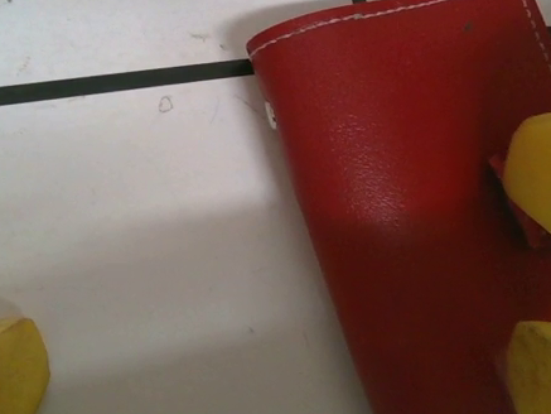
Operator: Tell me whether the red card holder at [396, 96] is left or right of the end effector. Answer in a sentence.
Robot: The red card holder at [396, 96] lies to the gripper's right.
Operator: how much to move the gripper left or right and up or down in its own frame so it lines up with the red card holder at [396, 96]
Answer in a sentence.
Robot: Aligning the claw with the red card holder at [396, 96] in the gripper frame takes 26 millimeters right and 38 millimeters up.
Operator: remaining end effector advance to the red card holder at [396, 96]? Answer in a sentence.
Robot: The approach-axis offset between the TCP and the red card holder at [396, 96] is 32 millimeters.
